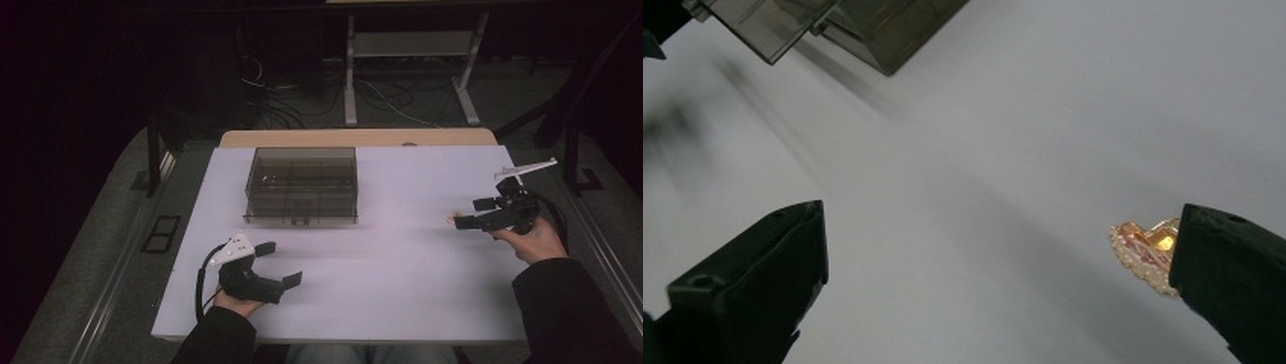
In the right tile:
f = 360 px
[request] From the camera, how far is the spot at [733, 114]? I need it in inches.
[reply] 13.8 inches
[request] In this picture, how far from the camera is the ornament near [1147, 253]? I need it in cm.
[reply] 16.4 centimetres
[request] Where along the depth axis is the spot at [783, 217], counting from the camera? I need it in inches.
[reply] 3.0 inches
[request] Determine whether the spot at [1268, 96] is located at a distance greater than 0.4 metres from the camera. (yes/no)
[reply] No
